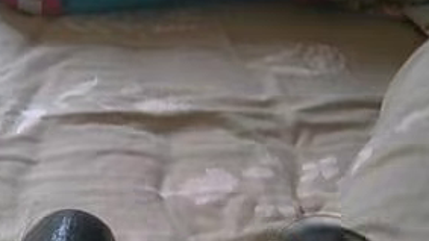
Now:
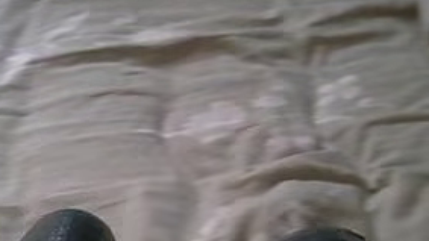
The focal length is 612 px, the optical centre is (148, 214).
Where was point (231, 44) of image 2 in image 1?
[226, 120]
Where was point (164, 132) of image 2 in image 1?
[162, 191]
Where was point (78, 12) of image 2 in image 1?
[89, 79]
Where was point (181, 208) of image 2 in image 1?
out of view
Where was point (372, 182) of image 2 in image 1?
out of view
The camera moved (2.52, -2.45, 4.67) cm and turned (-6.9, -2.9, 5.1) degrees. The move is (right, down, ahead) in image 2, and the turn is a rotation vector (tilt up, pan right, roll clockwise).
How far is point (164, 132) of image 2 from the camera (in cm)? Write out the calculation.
Same point in image 1: (162, 191)
Lens distortion: small
Corrected for the turn = (162, 191) rotated by (6.9, 2.9, -5.1) degrees = (188, 114)
Parallax in x = 188 - 164 = 24 px
Pixels from centre = 188 - 148 = 40 px
Depth = (focal length × move right - pixels from centre × move ahead) / parallax = (612 × 2.52 - 40 × 4.67) / 24 = (1542.24 - 186.8) / 24 = 1355.44 / 24 = 56.5 cm
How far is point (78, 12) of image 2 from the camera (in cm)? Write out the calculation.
Same point in image 1: (89, 79)
Lens distortion: small
Corrected for the turn = (89, 79) rotated by (6.9, 2.9, -5.1) degrees = (103, 5)
Parallax in x = 103 - 78 = 25 px
Pixels from centre = 103 - 148 = -45 px
Depth = (focal length × move right - pixels from centre × move ahead) / parallax = (612 × 2.52 - (-45) × 4.67) / 25 = (1542.24 - (-210.15)) / 25 = 1752.39 / 25 = 70.1 cm
